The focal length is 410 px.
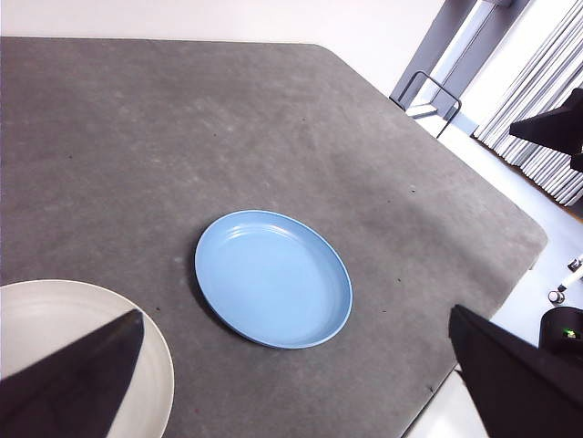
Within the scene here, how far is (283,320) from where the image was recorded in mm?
471

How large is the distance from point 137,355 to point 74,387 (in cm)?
2.9

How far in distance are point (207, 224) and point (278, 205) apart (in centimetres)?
12.4

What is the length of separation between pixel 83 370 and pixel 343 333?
43.3 centimetres

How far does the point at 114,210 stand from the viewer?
1.620ft

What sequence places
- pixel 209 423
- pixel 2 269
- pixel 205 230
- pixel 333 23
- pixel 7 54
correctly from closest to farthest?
pixel 209 423 < pixel 2 269 < pixel 205 230 < pixel 7 54 < pixel 333 23

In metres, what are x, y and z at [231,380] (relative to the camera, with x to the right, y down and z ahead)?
(-0.065, 0.158, 0.406)

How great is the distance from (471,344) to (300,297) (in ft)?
1.32

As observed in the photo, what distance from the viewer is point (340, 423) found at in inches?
16.58

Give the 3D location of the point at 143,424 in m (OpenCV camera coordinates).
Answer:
(-0.131, 0.173, 0.351)

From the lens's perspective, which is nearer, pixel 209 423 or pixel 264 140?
pixel 209 423

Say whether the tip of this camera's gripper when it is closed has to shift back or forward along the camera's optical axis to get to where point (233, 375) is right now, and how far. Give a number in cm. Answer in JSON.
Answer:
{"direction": "forward", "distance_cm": 28.7}

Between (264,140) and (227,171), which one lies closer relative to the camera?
(227,171)

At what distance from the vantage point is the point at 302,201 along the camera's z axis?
2.141ft

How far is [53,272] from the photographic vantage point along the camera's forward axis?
1.359 ft

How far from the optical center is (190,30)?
2.840 ft

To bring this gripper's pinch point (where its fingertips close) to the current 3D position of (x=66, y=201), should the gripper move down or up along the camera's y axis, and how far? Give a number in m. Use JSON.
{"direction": "up", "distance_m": 0.050}

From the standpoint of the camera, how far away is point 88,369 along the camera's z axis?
0.313 ft

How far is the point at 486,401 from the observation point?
10.2 cm

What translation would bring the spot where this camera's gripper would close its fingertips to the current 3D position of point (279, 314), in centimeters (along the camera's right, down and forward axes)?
(-2.3, 7.9, 35.1)

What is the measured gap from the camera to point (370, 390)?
462 millimetres

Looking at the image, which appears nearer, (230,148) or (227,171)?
(227,171)

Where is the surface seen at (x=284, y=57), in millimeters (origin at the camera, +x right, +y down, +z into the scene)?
(-34, -397, 1014)

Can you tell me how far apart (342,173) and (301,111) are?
18.9 cm

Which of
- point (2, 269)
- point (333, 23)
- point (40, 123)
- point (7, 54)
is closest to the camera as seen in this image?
point (2, 269)

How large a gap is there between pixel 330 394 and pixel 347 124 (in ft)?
2.00

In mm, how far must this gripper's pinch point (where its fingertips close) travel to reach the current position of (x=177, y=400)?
306
